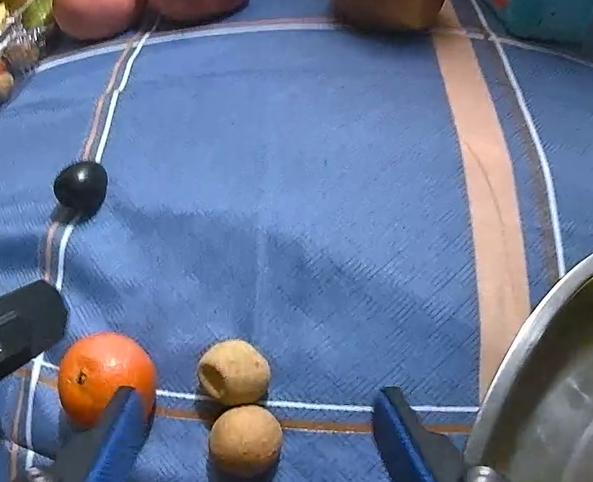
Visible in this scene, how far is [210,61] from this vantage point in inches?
9.41

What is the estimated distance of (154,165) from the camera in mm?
206

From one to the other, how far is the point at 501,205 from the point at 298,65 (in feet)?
0.441

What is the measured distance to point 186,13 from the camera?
0.252 m

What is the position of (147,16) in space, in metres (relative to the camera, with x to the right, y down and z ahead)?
(-0.110, -0.178, 0.277)

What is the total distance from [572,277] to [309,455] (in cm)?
11.9

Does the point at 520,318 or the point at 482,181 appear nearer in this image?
the point at 520,318

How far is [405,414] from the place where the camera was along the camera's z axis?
9.8cm

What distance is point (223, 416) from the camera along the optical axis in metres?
0.136

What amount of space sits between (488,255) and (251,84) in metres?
0.153

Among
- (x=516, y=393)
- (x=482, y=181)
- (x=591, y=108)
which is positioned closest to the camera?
(x=516, y=393)

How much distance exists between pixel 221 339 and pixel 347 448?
0.218 feet

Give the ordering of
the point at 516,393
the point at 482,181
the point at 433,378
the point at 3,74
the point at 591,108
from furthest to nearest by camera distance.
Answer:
the point at 3,74, the point at 591,108, the point at 482,181, the point at 433,378, the point at 516,393

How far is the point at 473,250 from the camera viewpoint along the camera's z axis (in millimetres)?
168

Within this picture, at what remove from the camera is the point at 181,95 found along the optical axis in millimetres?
228

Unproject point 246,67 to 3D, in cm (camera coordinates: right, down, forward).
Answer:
(-2.8, -10.3, 23.2)

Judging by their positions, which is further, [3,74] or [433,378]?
[3,74]

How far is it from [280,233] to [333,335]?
0.162ft

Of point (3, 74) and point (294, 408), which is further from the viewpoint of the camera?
point (3, 74)

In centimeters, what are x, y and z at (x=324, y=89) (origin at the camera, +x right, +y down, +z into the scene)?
(1.6, -8.2, 21.7)

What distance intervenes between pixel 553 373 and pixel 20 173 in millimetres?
302

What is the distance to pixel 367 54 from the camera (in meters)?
0.230

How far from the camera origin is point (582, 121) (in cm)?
20.0
